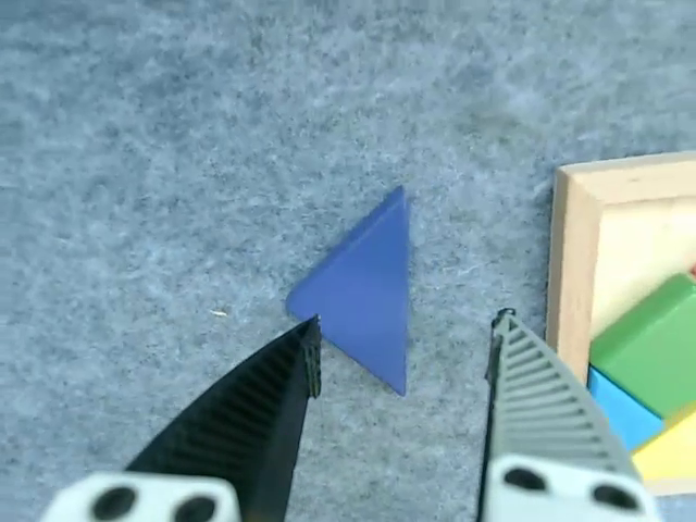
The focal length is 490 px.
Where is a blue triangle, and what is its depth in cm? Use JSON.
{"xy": [364, 288], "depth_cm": 13.8}
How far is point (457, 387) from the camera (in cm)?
15.9
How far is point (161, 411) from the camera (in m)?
0.165
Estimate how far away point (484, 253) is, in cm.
13.8
